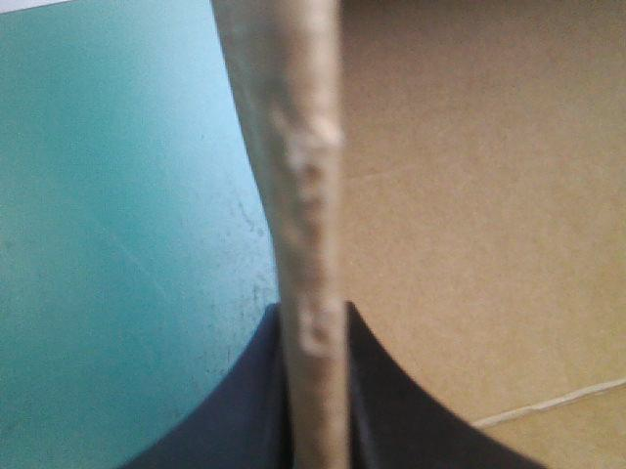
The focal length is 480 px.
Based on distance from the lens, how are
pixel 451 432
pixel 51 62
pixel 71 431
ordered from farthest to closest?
1. pixel 51 62
2. pixel 71 431
3. pixel 451 432

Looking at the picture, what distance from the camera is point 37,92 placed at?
428 mm

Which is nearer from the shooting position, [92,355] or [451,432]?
[451,432]

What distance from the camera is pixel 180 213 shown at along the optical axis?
0.388 meters

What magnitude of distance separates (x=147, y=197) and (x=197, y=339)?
0.402ft

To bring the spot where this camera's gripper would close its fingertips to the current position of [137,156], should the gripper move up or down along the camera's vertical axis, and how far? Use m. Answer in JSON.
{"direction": "up", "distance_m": 0.077}

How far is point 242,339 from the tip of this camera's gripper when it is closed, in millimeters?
244

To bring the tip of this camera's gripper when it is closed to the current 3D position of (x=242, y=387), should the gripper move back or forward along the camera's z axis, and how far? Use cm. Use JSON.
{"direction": "back", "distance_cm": 4.0}

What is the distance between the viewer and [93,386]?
336mm

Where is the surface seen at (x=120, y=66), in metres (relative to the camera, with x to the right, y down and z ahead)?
(-0.171, -0.130, 0.441)

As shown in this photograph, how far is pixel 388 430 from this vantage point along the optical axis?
0.217 ft

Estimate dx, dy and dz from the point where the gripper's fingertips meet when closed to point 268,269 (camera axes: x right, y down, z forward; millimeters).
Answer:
(-33, 14, 252)

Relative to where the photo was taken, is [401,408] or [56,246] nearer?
[401,408]

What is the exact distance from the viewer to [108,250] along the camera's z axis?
0.374m

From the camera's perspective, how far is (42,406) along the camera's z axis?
330 millimetres

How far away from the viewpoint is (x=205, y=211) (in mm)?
389

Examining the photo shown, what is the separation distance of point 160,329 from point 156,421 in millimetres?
61

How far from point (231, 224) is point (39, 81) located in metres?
0.221

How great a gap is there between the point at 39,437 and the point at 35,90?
0.284 meters

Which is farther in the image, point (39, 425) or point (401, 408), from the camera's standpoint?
point (39, 425)

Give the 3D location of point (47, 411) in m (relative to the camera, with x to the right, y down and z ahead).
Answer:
(-0.176, 0.136, 0.329)

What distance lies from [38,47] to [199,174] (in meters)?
0.201

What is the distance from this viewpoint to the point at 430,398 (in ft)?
0.248

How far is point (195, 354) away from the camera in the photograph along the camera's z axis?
34.6 cm

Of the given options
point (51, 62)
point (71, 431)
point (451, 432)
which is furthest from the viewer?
point (51, 62)

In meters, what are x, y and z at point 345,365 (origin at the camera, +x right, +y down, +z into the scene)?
(0.007, 0.028, 0.088)
